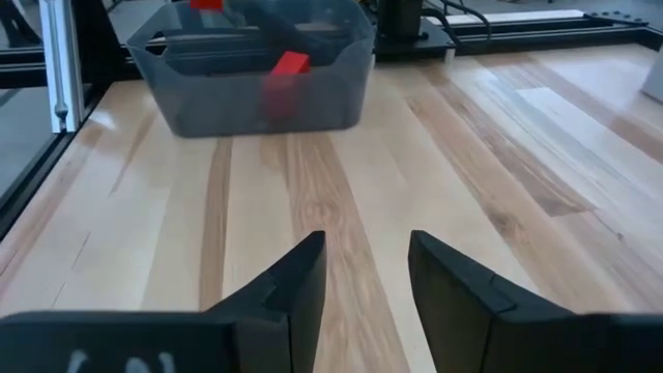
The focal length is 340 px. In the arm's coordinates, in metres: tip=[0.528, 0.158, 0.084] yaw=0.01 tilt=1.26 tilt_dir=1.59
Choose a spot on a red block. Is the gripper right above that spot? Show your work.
Red block: at (280, 88)
Going straight down, the gripper lands at: (366, 362)
Error right in the image ≈ -0.057 m
Error up in the image ≈ 0.195 m
Image right, in the arm's axes = (cos(yaw), sin(yaw)) = (cos(0.01), sin(0.01)) = (1.000, 0.010)
Image up, in the arm's axes = (-sin(yaw), cos(yaw)) = (-0.010, 1.000)
Move = error right × image right + error up × image up = -0.057 × (1.000, 0.010) + 0.195 × (-0.010, 1.000) = (-0.059, 0.194) m
Target = tip + move = (0.528, 0.158) + (-0.059, 0.194) = (0.469, 0.352) m
Distance to move = √((-0.059)² + 0.194²) = 0.203 m
Lined up (within 0.02 m)? 0.203 ≥ 0.02, so no
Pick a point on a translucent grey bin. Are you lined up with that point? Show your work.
Translucent grey bin: at (224, 62)
Going straight down, the gripper lands at: (366, 362)
Error right in the image ≈ -0.143 m
Error up in the image ≈ 0.325 m
Image right, in the arm's axes = (cos(yaw), sin(yaw)) = (cos(0.01), sin(0.01)) = (1.000, 0.010)
Image up, in the arm's axes = (-sin(yaw), cos(yaw)) = (-0.010, 1.000)
Move = error right × image right + error up × image up = -0.143 × (1.000, 0.010) + 0.325 × (-0.010, 1.000) = (-0.146, 0.324) m
Target = tip + move = (0.528, 0.158) + (-0.146, 0.324) = (0.382, 0.482) m
Distance to move = √((-0.146)² + 0.324²) = 0.355 m
Lined up (within 0.02 m)? 0.355 ≥ 0.02, so no
